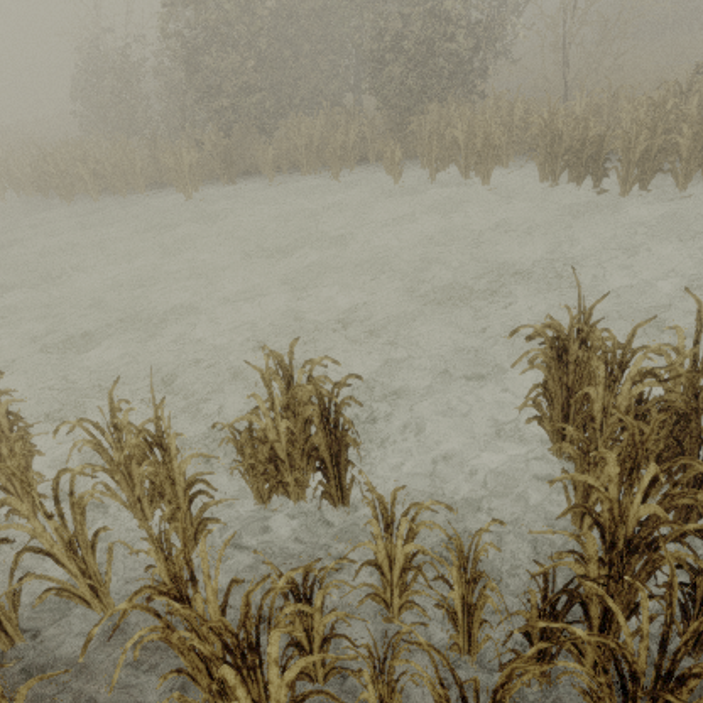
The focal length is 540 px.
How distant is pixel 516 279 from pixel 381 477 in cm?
562

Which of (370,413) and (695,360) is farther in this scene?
(370,413)

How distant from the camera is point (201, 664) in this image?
3.30 m

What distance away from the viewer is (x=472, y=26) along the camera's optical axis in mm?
18708

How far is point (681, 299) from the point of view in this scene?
29.5 ft

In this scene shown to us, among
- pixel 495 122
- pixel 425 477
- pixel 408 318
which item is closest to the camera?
pixel 425 477

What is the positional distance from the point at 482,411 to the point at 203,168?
17.5 m

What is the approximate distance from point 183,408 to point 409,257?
6.21 m

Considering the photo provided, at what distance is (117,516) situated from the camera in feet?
19.1

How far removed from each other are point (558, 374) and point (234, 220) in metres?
12.4

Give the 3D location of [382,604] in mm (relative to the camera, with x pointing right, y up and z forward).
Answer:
(244, -2080, 4374)

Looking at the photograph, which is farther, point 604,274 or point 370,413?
point 604,274

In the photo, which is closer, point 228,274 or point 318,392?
point 318,392

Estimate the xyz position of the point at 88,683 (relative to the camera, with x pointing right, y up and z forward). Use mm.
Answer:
(-2181, -2760, 4093)

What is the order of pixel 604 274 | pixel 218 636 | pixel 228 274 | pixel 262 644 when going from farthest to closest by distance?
1. pixel 228 274
2. pixel 604 274
3. pixel 262 644
4. pixel 218 636

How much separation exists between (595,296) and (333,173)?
10.8 meters

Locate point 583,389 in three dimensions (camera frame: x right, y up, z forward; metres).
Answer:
(2.02, -0.35, 5.06)

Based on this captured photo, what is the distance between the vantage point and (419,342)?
28.5 ft

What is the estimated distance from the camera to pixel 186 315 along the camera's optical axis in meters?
10.6

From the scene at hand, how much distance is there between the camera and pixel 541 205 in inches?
538

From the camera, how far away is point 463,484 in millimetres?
5929

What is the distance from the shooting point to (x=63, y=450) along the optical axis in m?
7.04

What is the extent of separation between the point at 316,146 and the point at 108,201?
8096 mm
